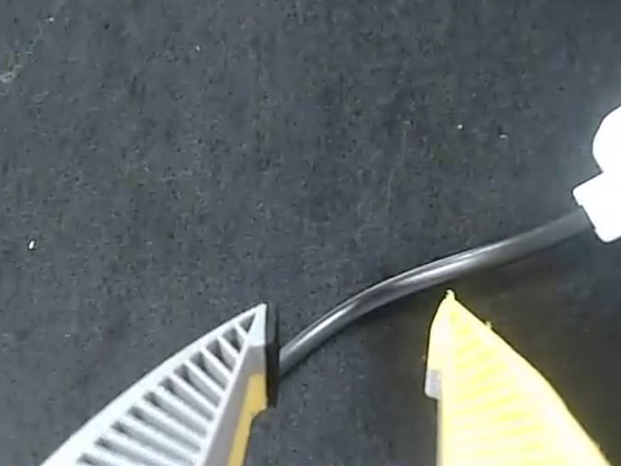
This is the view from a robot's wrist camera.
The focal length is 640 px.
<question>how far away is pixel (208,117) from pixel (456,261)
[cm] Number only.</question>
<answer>5.8</answer>
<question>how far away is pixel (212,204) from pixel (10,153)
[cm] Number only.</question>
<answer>5.3</answer>
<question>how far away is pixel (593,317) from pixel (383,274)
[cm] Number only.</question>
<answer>3.5</answer>
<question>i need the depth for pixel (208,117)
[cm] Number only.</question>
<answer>12.9</answer>
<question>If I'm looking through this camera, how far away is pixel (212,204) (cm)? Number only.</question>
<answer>12.7</answer>
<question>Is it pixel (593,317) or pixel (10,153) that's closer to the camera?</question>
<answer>pixel (593,317)</answer>
